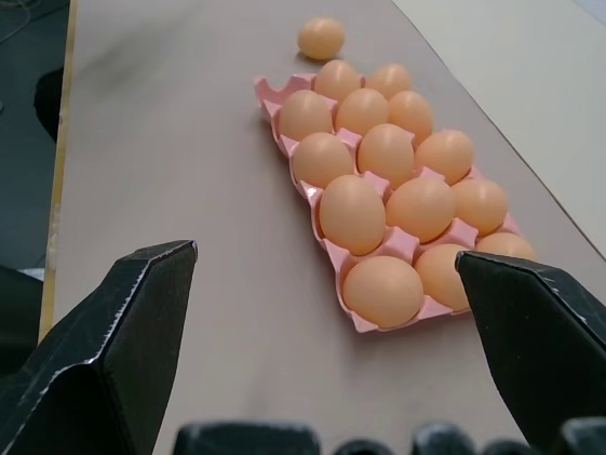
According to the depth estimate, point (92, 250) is 24.8 centimeters from the camera.
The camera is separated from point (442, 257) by 24.1 centimeters.
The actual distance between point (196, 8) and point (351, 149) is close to 29.7 centimeters.
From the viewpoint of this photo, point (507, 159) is 38.8 centimeters away.
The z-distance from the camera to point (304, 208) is 30.5 centimeters.
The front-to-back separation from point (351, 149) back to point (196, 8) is 17.1 centimeters.
